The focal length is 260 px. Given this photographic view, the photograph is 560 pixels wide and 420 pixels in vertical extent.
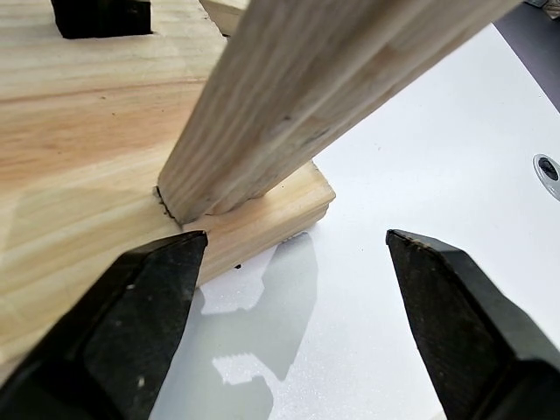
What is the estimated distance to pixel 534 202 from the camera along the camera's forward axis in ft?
0.707

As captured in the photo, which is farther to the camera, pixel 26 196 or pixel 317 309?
pixel 317 309

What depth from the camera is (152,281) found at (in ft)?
0.222

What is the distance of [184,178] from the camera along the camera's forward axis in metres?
0.094

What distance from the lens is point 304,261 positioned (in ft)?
0.471

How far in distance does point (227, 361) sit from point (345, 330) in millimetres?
59

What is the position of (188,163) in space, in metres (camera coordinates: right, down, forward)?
(-0.032, -0.020, 0.087)

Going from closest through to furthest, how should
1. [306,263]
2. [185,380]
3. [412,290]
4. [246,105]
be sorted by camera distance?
[246,105]
[412,290]
[185,380]
[306,263]

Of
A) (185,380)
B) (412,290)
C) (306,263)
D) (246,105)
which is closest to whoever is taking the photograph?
(246,105)

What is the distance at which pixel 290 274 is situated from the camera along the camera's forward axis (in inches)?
5.46

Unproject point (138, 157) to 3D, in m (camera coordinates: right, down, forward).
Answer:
(-0.064, -0.029, 0.117)

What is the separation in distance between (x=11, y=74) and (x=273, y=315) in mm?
161

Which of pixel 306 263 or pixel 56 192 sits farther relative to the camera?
pixel 306 263

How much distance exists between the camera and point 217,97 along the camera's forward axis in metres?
0.067

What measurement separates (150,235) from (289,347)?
79mm

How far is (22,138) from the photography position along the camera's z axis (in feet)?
0.339

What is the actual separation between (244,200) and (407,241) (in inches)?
2.60

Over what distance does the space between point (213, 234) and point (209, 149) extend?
46 millimetres

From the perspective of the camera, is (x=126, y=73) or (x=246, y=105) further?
(x=126, y=73)

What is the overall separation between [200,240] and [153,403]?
0.048 meters

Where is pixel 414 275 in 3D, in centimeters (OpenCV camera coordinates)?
(4.0, 1.6, 8.1)

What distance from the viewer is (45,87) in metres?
0.117

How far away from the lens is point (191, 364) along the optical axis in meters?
0.111
